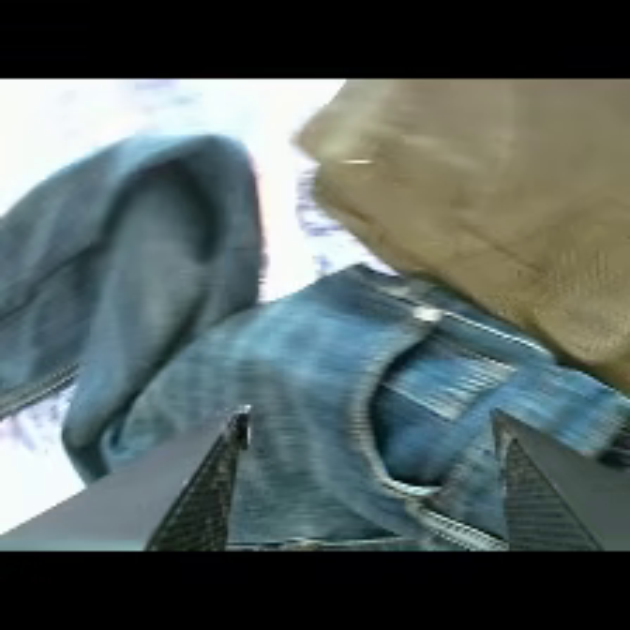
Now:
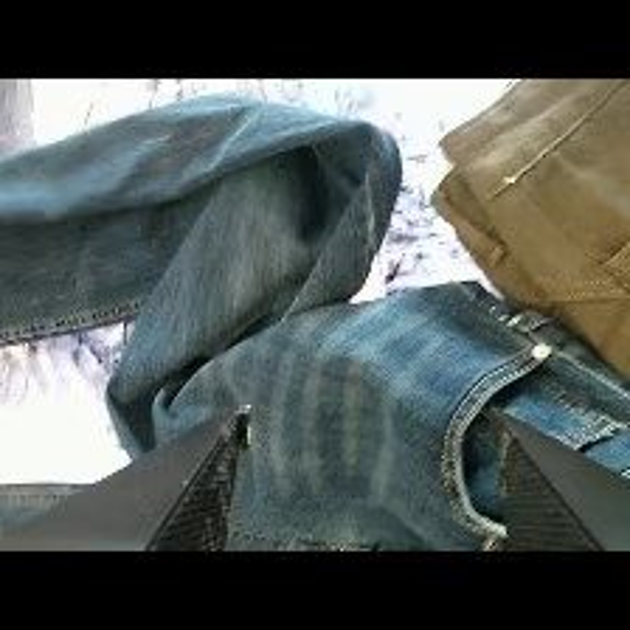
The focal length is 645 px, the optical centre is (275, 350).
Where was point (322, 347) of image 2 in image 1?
[232, 355]
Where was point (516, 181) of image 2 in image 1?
[369, 162]
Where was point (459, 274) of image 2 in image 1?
[352, 259]
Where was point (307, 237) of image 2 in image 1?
[208, 256]
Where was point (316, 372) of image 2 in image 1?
[232, 380]
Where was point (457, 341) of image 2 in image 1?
[349, 322]
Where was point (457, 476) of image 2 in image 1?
[364, 447]
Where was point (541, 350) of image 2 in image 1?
[432, 313]
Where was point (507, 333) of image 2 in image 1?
[393, 304]
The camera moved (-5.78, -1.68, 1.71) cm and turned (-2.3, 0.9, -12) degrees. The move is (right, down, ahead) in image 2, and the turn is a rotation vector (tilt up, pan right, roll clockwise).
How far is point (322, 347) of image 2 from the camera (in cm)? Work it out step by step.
Same point in image 1: (232, 355)
Lens distortion: small
Without the rotation = (232, 355) rotated by (2.3, -0.9, 12) degrees = (224, 319)
Parallax in x = 224 − 322 = -98 px
Pixels from centre = 224 − 275 = -51 px
Depth = (focal length × move right − pixels from centre × move ahead) / parallax = (645 × (-5.78) − (-51) × 1.71) / (-98) = (-3728.1 − (-87.21)) / (-98) = -3640.89 / (-98) = 37.2 cm
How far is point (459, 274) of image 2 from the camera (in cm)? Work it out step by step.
Same point in image 1: (352, 259)
Lens distortion: small
Without the rotation = (352, 259) rotated by (2.3, -0.9, 12) degrees = (362, 250)
Parallax in x = 362 − 459 = -97 px
Pixels from centre = 362 − 275 = 87 px
Depth = (focal length × move right − pixels from centre × move ahead) / parallax = (645 × (-5.78) − 87 × 1.71) / (-97) = (-3728.1 − 148.77) / (-97) = -3876.87 / (-97) = 40.0 cm
